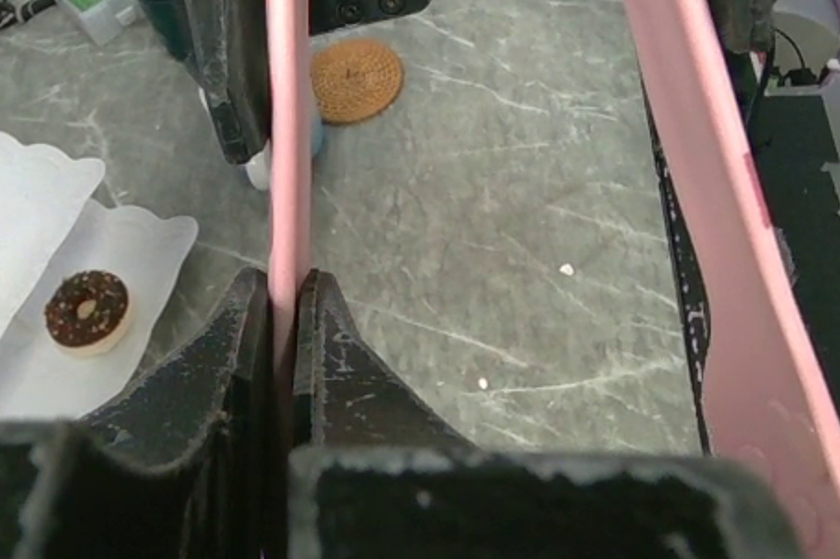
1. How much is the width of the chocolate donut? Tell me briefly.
To fit around the chocolate donut, the fingers should spread 6.6 cm.
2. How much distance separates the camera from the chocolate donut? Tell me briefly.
The distance from the camera to the chocolate donut is 62.2 cm.
